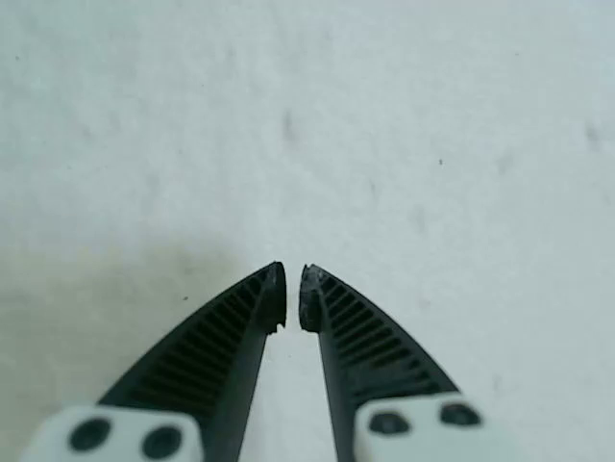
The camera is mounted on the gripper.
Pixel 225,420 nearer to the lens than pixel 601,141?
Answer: yes
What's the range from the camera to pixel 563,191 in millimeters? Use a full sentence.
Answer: From where the picture was taken, pixel 563,191 is about 202 mm away.
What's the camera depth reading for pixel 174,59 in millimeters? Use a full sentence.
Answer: The z-distance from the camera to pixel 174,59 is 151 mm.
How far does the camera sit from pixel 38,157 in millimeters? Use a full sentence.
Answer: The distance from the camera to pixel 38,157 is 134 mm.
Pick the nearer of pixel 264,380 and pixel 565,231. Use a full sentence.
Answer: Between pixel 264,380 and pixel 565,231, the one that comes first in depth is pixel 264,380.
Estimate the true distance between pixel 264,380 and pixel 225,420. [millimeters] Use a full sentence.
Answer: The direct distance between pixel 264,380 and pixel 225,420 works out to 64 mm.
